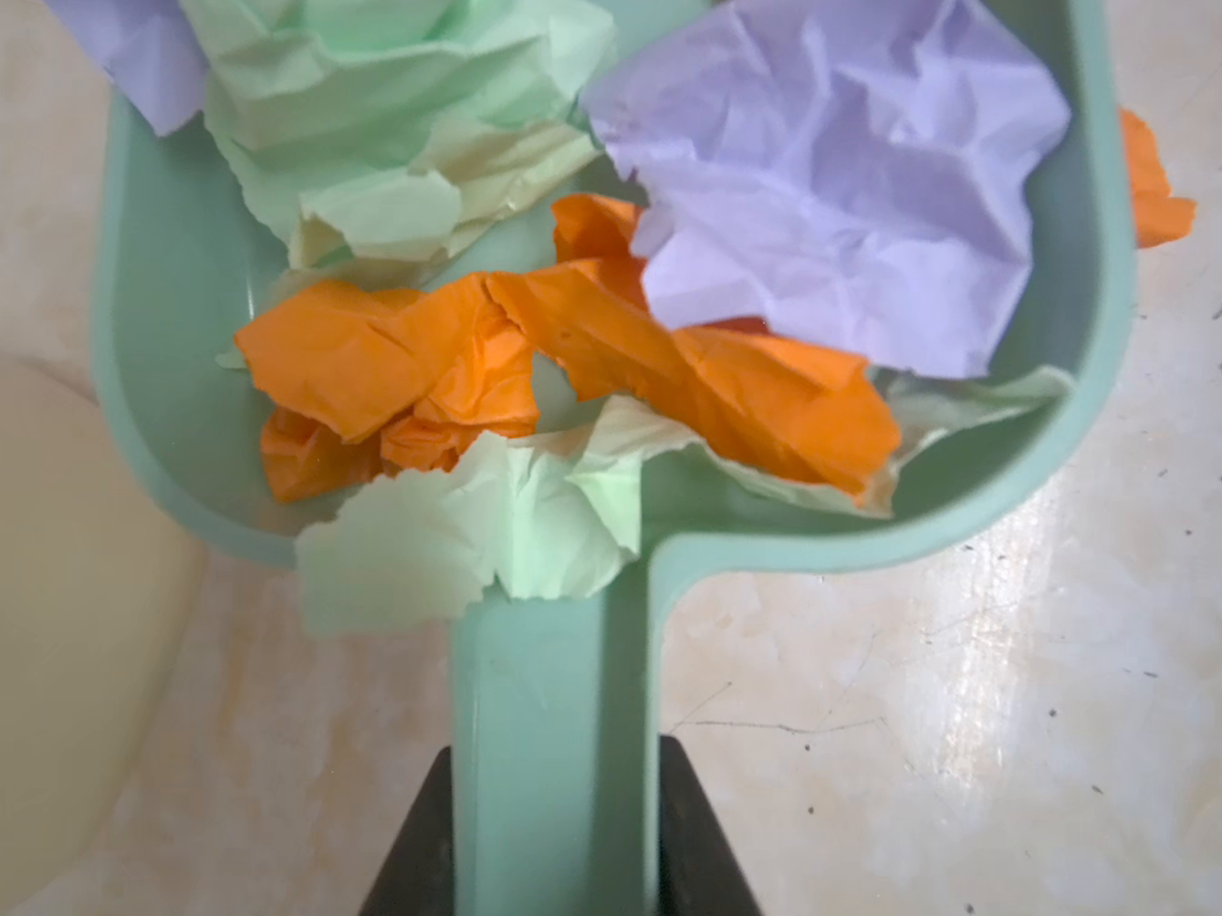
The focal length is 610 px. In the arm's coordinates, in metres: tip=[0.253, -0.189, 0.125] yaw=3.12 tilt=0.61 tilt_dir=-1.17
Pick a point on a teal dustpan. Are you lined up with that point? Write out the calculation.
Teal dustpan: pixel (554, 662)
Spot straight below the gripper: (541, 790)
Offset right in the image ≈ 0.008 m
Offset up in the image ≈ 0.023 m
Image right, in the arm's axes = (cos(yaw), sin(yaw)) = (cos(3.12), sin(3.12)) = (-1.000, 0.022)
Image up, in the arm's axes = (-sin(yaw), cos(yaw)) = (-0.022, -1.000)
Move = offset right × image right + offset up × image up = 0.008 × (-1.000, 0.022) + 0.023 × (-0.022, -1.000) = (-0.009, -0.023) m
Goal = tip + move = (0.253, -0.189) + (-0.009, -0.023) = (0.244, -0.212) m
Length of the move = √((-0.009)² + (-0.023)²) = 0.025 m
Lined up (within 0.02 m)? 0.025 ≥ 0.02, so no
